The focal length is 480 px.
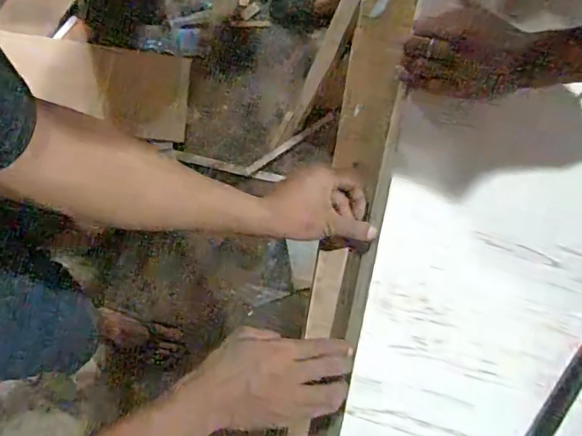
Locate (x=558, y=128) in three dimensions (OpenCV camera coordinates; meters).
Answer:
(0.288, -0.101, 0.557)

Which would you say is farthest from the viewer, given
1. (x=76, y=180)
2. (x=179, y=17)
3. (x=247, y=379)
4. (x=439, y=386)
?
(x=179, y=17)

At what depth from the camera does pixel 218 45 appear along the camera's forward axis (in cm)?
144.4

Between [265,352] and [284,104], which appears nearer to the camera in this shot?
[265,352]

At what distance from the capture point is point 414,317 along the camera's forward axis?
20.46 inches

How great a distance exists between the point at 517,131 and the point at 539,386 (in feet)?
0.855

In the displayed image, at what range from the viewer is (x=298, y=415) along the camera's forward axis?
472mm

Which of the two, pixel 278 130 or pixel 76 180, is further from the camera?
pixel 278 130

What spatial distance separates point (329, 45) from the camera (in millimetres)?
1386

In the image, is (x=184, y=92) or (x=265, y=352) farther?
(x=184, y=92)

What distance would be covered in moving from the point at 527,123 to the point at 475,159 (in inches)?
2.70

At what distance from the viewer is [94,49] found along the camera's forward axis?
1331 mm

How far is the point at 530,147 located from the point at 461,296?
0.593 ft

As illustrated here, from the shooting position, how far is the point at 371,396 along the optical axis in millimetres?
503

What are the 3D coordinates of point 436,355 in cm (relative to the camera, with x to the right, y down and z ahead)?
(14.1, 13.4, 52.0)

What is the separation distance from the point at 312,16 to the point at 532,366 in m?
1.155

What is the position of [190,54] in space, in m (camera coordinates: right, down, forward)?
(-0.305, -0.496, 1.394)

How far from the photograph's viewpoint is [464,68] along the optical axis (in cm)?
53.7

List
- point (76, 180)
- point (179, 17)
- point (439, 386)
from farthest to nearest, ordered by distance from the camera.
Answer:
point (179, 17), point (439, 386), point (76, 180)

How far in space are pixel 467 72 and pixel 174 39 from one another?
1.044 meters

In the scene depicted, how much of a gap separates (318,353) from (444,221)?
195mm

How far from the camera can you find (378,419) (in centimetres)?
50.4

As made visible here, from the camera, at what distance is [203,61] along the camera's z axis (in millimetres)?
1425
